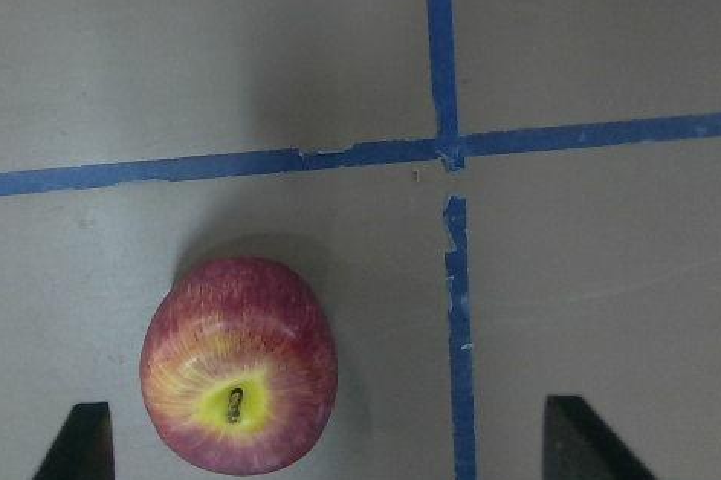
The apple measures 2.8 in across.
